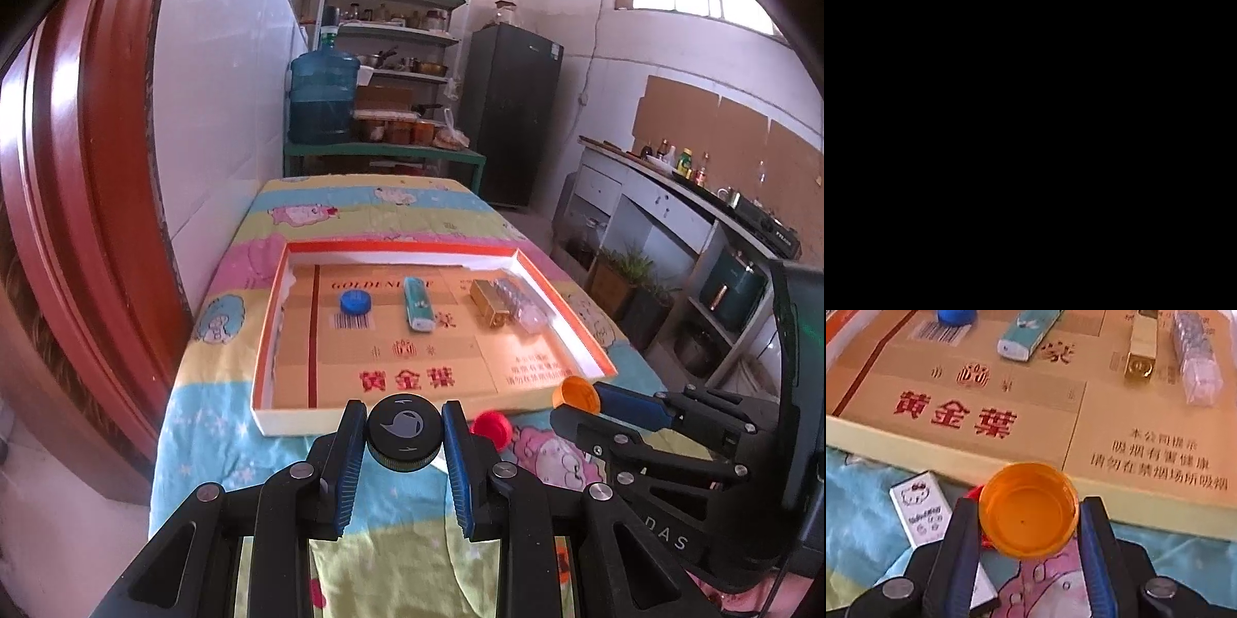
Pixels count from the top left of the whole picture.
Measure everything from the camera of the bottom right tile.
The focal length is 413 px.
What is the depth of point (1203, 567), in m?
0.175
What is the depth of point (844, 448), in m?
0.224
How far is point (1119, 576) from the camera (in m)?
0.085
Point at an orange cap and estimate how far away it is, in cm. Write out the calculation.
Position in the image: (1030, 510)
Endpoints: (1028, 462), (1028, 560)
Span in the image = 560 - 462 = 98 px
Real span ~ 3.0 cm
Depth = focal length * real span / span in the image = 413 * 3.0 / 98 = 12.6 cm
